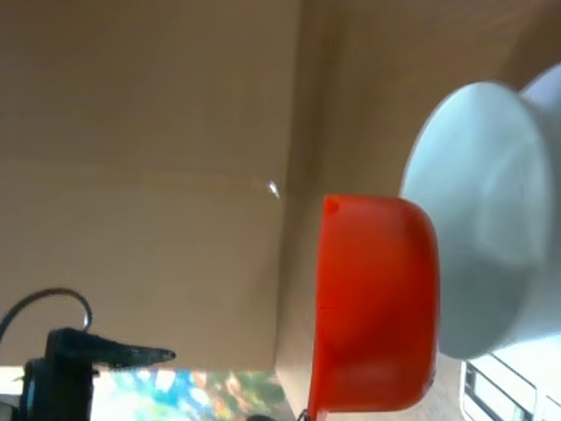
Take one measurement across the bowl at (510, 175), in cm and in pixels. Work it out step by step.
Actual size: about 10.4 cm
Edge pixels: (484, 83), (545, 335)
Apparent size = sqrt((545 - 484)^2 + (335 - 83)^2) = 259 px
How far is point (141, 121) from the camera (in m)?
0.925
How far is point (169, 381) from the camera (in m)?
2.717
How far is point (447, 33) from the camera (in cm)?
39.8
